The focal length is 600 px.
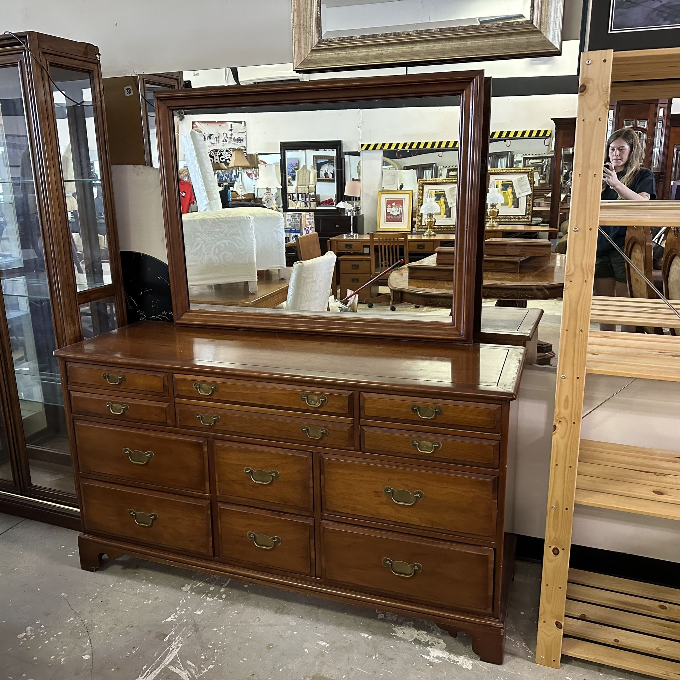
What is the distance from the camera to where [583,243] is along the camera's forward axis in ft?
5.47

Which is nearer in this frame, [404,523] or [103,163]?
[404,523]

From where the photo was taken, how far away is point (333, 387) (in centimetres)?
194

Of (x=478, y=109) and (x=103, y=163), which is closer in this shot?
(x=478, y=109)

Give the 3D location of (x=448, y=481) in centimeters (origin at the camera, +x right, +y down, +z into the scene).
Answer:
(34, 45, 190)

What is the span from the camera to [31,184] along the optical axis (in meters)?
2.62

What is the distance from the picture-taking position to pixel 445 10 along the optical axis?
6.70ft

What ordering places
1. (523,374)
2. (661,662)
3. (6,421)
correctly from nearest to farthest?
(661,662), (523,374), (6,421)

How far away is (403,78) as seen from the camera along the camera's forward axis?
208 cm

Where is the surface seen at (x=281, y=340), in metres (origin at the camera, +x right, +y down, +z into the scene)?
(-0.23, 0.00, 2.37)

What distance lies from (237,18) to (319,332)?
1288mm

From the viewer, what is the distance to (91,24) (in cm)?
261

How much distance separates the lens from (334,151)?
86.4 inches

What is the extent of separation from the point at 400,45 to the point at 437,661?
7.00 feet

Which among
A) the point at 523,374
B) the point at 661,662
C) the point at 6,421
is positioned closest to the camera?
the point at 661,662

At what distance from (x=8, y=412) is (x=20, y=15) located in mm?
1816

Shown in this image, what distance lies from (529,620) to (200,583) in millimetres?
1296

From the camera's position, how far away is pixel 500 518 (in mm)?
1872

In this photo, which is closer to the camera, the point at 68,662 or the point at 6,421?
the point at 68,662

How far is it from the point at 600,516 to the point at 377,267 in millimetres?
1321

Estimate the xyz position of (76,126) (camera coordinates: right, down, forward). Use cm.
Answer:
(-111, -90, 251)

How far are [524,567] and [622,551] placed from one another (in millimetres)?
396

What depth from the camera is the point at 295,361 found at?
210cm
